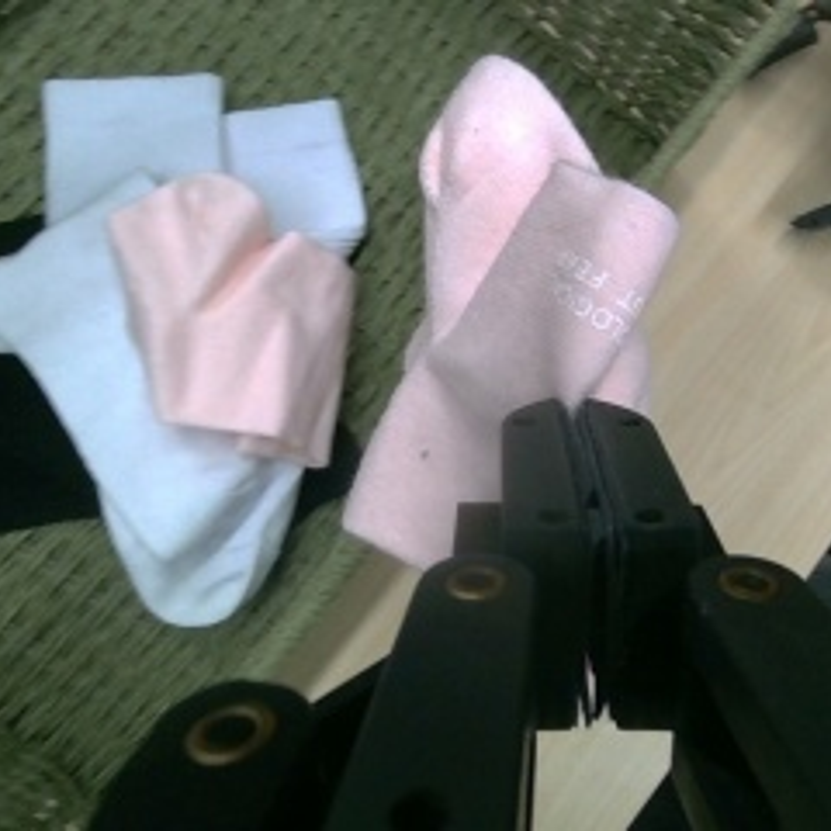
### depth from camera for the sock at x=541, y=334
134 millimetres

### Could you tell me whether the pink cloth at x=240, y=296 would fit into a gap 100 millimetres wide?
Yes

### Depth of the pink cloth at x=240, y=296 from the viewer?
265 millimetres

